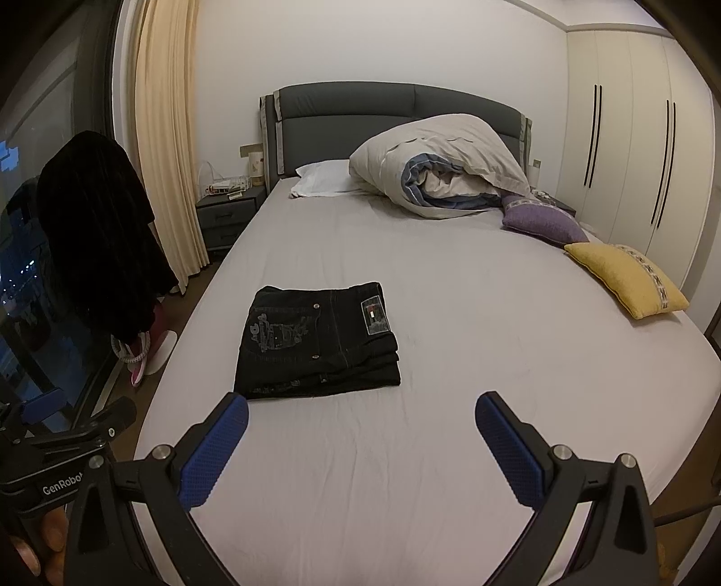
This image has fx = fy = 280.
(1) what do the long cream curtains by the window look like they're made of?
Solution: some kind of fabric
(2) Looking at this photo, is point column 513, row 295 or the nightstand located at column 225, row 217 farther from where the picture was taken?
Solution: nightstand located at column 225, row 217
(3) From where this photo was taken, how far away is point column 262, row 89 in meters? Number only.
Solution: 1.57
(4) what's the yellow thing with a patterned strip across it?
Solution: it's a cushion lying near the edge of the bed.
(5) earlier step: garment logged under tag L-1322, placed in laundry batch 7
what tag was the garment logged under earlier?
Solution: L-1322
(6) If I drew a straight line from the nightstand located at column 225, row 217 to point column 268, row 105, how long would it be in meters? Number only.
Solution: 0.97
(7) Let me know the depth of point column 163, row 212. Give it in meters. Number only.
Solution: 1.43
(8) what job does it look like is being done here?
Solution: it looks like clothes are being folded on the bed.
